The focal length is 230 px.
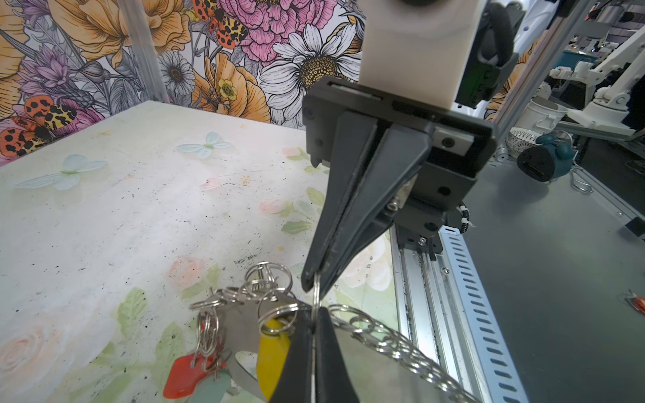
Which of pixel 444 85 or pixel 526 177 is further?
pixel 526 177

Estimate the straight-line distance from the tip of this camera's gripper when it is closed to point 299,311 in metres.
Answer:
0.023

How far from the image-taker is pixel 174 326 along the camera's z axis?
0.254 metres

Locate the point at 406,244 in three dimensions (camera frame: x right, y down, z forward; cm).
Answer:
(15.1, 7.8, 37.1)

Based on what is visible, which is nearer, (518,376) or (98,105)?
(518,376)

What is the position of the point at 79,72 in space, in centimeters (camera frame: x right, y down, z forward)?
(-55.8, -26.9, 53.7)

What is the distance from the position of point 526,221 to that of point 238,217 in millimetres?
557

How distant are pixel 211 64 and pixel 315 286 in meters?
0.764

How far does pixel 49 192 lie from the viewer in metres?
0.377

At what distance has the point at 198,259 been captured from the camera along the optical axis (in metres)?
0.317

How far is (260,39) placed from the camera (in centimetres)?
60.7

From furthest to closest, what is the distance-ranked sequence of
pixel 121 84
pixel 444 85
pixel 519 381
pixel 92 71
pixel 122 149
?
pixel 121 84
pixel 92 71
pixel 122 149
pixel 519 381
pixel 444 85

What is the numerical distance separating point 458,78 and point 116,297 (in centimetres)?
38.2

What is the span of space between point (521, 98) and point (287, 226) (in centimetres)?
63.3

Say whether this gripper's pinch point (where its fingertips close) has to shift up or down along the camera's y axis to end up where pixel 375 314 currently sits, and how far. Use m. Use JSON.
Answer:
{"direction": "down", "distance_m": 0.092}

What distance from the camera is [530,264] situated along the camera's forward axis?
0.373 m

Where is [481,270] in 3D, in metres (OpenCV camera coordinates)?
(0.263, 0.113, 0.355)

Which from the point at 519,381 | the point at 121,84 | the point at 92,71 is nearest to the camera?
the point at 519,381

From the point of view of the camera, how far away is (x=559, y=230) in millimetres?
442

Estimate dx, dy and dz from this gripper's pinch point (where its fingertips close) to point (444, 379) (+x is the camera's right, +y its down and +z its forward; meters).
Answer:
(0.069, 0.040, 0.024)

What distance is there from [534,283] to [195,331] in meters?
0.479

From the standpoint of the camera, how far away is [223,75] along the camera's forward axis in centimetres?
68.2

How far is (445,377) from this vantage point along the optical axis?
0.120m

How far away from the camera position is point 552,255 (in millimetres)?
393

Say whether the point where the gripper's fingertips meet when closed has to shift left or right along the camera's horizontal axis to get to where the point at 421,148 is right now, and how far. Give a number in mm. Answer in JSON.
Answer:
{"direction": "right", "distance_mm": 49}

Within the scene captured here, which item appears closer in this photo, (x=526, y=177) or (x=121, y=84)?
(x=526, y=177)

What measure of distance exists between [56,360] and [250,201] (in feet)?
0.898
